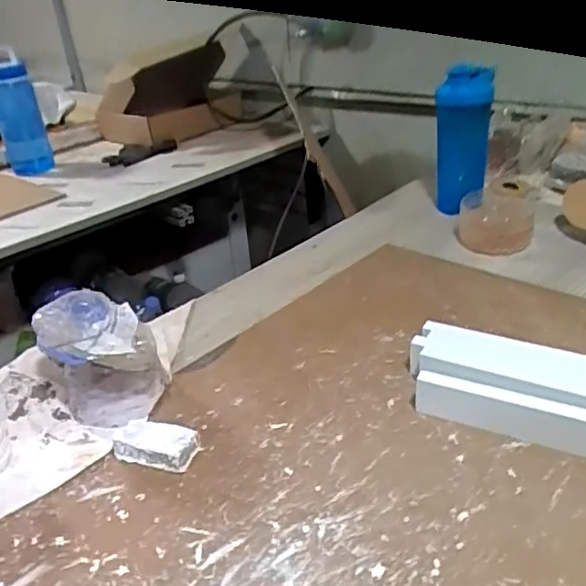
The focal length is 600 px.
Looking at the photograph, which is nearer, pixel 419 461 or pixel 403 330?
pixel 419 461

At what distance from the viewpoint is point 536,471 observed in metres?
0.51

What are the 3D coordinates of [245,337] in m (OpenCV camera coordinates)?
(-0.058, 0.054, 0.730)

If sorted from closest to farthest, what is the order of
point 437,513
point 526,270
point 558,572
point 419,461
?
point 558,572
point 437,513
point 419,461
point 526,270

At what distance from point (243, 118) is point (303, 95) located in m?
0.20

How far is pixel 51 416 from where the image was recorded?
2.075ft

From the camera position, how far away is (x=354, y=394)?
622mm

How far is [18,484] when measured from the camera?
54.7 cm

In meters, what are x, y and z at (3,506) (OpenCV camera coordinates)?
(-0.254, 0.187, 0.527)

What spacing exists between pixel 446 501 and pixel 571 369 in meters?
0.19

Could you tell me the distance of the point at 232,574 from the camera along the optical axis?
1.471 ft

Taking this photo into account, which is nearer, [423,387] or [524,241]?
[423,387]

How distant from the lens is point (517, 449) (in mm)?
534

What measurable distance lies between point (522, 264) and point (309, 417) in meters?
0.41

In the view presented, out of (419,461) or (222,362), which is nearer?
(419,461)

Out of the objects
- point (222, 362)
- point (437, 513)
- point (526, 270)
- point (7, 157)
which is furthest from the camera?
point (7, 157)

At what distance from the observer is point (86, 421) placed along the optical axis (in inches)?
24.70

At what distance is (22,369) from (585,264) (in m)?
0.73

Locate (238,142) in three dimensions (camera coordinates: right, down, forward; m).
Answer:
(-0.158, -0.434, 1.736)

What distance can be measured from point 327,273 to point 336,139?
73.0cm

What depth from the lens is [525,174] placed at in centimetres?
112.9

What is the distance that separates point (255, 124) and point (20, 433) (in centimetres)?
121.2

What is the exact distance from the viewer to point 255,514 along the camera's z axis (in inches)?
19.44
